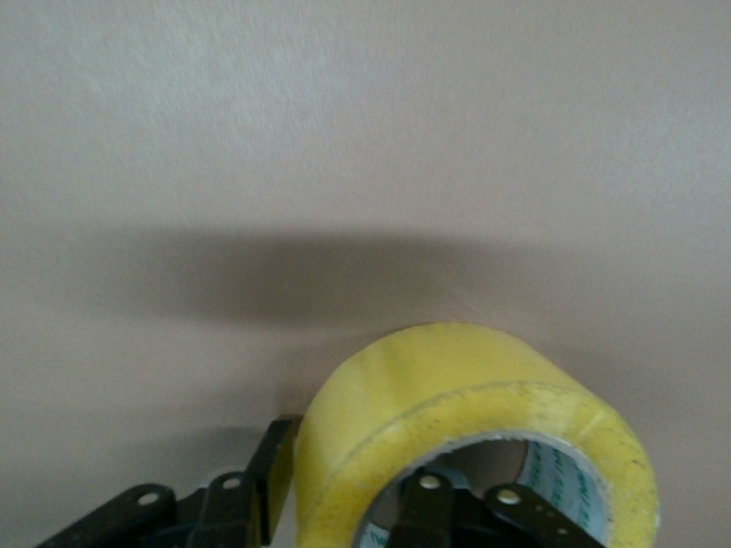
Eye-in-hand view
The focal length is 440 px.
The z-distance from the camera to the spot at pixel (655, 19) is 138mm.
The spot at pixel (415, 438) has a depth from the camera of 104mm.
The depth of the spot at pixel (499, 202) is 143mm.
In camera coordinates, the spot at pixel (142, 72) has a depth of 119mm.
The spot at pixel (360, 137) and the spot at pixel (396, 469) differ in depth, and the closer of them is the spot at pixel (396, 469).
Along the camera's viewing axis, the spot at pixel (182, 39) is 119mm out.
